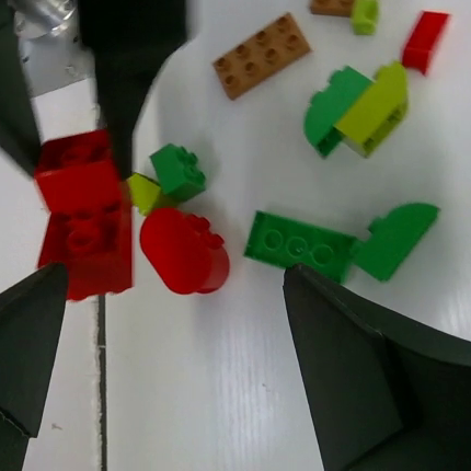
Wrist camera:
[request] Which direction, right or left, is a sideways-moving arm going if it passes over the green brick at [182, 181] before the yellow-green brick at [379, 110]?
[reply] right
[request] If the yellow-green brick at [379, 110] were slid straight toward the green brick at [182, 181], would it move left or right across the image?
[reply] left
